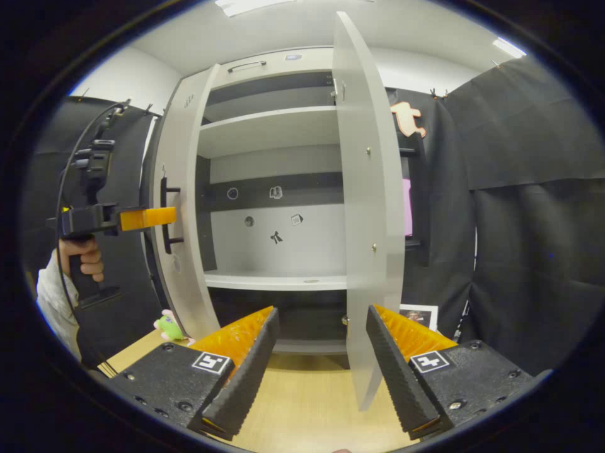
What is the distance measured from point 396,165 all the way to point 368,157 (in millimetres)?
47

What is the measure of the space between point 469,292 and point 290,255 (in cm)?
108.2

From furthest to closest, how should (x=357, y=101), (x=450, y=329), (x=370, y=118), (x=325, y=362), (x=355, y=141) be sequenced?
(x=450, y=329) → (x=325, y=362) → (x=355, y=141) → (x=357, y=101) → (x=370, y=118)

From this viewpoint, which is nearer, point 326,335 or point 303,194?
point 326,335

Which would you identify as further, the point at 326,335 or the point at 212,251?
the point at 212,251

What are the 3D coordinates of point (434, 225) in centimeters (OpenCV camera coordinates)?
(65.9, -0.9, 85.7)

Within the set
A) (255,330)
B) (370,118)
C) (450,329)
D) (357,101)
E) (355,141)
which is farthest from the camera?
(450,329)

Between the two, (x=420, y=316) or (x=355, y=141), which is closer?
(x=355, y=141)

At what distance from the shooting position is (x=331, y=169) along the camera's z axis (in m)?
0.643

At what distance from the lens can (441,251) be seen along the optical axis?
857mm

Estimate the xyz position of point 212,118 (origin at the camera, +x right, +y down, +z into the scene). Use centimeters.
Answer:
(-34.7, -45.7, 59.9)

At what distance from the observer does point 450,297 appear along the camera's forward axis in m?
0.863

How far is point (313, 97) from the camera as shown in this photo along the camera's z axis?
1.704ft

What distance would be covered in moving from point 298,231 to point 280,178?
0.706 feet

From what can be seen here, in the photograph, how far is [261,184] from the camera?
0.693 m

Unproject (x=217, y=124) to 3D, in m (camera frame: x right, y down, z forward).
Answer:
(-0.219, -0.291, 0.418)

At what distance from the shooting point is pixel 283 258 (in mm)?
714

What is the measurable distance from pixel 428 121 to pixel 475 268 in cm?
98.3

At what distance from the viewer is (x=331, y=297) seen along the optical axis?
648 mm

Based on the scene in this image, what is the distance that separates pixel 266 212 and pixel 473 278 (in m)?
1.165

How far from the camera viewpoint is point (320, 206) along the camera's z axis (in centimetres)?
66.7

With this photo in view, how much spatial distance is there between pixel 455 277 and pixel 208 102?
1442mm

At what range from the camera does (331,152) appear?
0.634 metres
